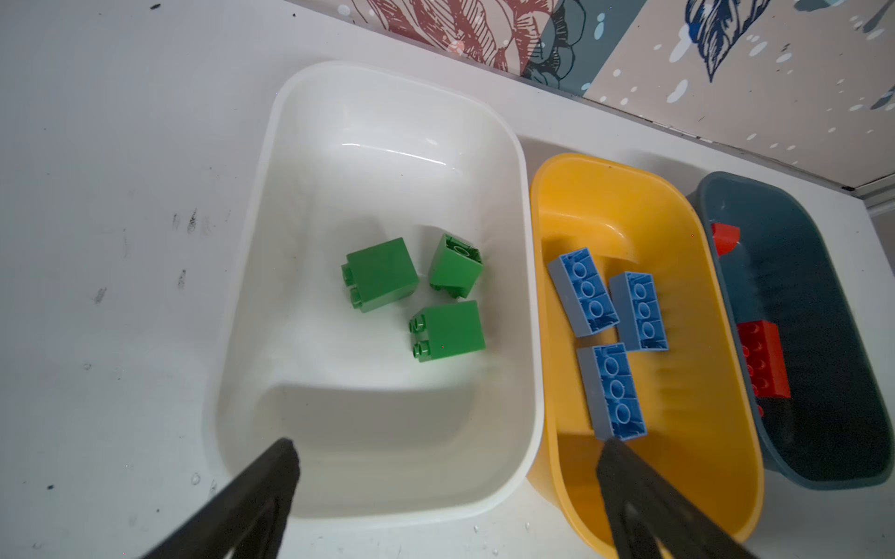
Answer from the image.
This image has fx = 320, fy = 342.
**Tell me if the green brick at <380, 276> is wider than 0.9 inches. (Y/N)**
Y

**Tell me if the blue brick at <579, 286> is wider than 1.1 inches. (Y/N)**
Y

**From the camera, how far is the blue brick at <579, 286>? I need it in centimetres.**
approximately 25.8 centimetres

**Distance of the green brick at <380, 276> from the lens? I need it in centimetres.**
approximately 20.1 centimetres

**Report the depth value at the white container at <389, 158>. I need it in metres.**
approximately 0.263 metres

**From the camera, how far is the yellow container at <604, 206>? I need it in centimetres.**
approximately 29.2 centimetres

